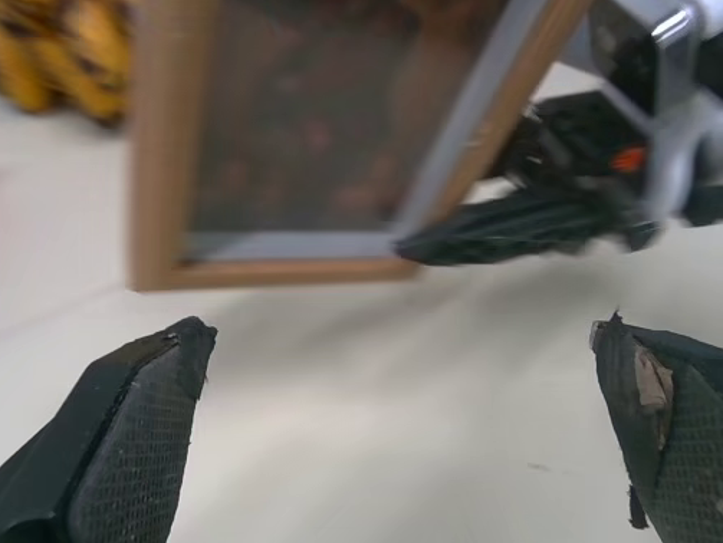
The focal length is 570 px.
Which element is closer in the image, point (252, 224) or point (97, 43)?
point (252, 224)

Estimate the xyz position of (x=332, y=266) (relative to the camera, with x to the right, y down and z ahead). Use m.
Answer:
(-0.012, -0.002, 0.232)

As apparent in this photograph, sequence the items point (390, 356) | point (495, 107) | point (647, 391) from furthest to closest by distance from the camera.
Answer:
point (390, 356) → point (495, 107) → point (647, 391)

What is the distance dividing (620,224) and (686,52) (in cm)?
7.3

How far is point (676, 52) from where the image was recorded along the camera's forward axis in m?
0.188

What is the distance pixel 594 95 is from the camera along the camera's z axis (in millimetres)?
239

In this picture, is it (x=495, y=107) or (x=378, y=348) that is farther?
(x=378, y=348)

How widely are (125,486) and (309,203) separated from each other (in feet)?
0.525

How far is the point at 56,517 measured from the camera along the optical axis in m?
0.055

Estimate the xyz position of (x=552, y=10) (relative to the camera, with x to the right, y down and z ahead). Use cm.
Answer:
(6.2, -8.5, 18.6)

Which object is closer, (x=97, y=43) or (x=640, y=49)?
(x=640, y=49)

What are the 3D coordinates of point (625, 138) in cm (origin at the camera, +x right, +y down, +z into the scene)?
(10.3, -5.2, 22.3)

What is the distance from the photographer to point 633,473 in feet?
0.283

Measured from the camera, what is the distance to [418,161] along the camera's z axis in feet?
0.729

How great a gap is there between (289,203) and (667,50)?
138 mm

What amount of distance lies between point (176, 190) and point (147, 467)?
5.04 inches

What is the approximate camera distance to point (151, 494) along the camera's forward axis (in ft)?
0.245

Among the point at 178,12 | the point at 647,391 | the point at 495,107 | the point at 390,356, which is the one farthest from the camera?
the point at 390,356

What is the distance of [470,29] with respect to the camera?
7.53 inches

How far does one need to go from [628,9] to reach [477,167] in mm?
72

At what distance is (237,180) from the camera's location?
7.78 inches

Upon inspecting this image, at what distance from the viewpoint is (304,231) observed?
22.6cm

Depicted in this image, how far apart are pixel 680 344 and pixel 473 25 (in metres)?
0.144
